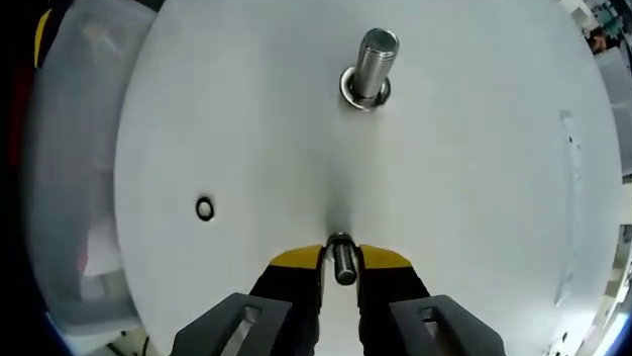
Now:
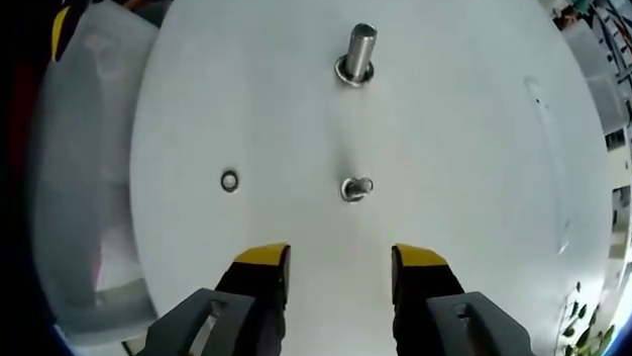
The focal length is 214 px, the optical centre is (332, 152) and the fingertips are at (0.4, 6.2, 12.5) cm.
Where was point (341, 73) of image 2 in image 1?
[348, 92]
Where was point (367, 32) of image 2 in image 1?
[386, 45]
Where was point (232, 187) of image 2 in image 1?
[208, 215]
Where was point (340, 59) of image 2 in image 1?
[347, 71]
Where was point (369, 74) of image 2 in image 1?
[383, 96]
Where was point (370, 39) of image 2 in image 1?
[387, 55]
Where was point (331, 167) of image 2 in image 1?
[325, 201]
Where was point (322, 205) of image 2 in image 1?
[310, 235]
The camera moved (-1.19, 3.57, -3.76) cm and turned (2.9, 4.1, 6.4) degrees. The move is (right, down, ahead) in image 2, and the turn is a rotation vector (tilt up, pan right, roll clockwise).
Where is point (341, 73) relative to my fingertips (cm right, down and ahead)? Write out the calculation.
Same point in image 1: (348, 92)
Lens distortion: small
With the camera's turn undone = (348, 92) rotated by (-2.9, -4.1, -6.4) degrees = (326, 103)
Parallax in y = 103 - 73 = 30 px
Pixels from centre = 103 - 152 = -49 px
Depth = (focal length × move down - pixels from centre × move ahead) / parallax = (214 × 3.57 - (-49) × (-3.76)) / 30 = (763.98 - 184.24) / 30 = 579.74 / 30 = 19.3 cm
Right of the camera ≈ 0.9 cm
Down from the camera ≈ -7.5 cm
Offset = (right, down, depth) - fingertips = (0.9, -7.5, 19.3) - (0.4, 6.2, 12.5) = (0.5, -13.7, 6.8) cm
If I closed now, would that point be between the fingertips? no
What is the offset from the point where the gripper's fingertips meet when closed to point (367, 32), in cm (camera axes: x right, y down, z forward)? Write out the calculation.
Same point in image 1: (386, 45)
Lens distortion: too large to triangulate
Estimated depth ≈ 13.5 cm
Right of the camera ≈ 2.6 cm
Down from the camera ≈ -8.6 cm
Offset = (right, down, depth) - fingertips = (2.6, -8.6, 13.5) - (0.4, 6.2, 12.5) = (2.2, -14.8, 1.0) cm
If I closed now, would that point be between the fingertips? no
